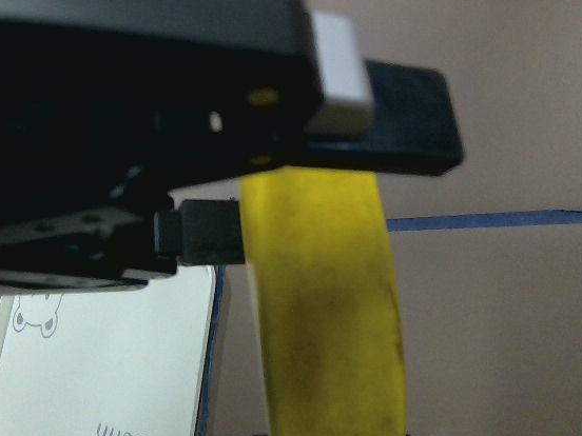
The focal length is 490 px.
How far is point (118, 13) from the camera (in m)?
0.062
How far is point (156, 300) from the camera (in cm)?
50.4
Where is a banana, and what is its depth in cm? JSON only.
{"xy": [318, 254], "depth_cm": 11.6}
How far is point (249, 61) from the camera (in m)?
0.069
